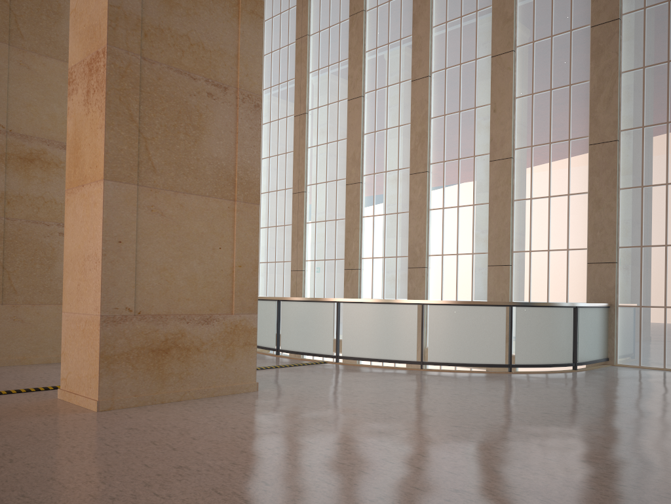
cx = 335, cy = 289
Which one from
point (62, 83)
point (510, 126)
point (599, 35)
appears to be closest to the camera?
point (62, 83)

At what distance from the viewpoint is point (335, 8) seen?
24852 mm

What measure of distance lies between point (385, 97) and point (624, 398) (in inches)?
616

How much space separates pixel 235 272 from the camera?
1060 cm

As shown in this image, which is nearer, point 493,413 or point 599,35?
point 493,413

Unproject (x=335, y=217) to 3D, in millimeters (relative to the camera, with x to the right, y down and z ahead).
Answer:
(14, -3063, 24528)

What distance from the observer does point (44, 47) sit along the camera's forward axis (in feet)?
47.5

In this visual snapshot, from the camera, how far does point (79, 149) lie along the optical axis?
9.47 metres

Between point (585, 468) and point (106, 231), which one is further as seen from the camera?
point (106, 231)

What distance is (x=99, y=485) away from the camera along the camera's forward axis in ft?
17.8

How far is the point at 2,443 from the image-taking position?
22.4 ft

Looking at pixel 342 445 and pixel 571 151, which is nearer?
pixel 342 445

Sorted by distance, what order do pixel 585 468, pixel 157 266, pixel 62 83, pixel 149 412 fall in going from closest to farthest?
pixel 585 468 < pixel 149 412 < pixel 157 266 < pixel 62 83

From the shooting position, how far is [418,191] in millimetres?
21430

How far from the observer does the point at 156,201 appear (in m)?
9.50

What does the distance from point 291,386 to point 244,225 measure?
334 cm

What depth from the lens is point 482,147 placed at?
779 inches

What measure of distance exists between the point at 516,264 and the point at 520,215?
160 cm

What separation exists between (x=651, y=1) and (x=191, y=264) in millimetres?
14987

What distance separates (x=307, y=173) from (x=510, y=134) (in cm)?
978

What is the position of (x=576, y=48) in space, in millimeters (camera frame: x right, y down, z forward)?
(7324, -7325, 17636)

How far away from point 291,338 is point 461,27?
12576 millimetres

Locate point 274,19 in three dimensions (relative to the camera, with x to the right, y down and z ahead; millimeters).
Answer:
(-2894, -12908, 27690)
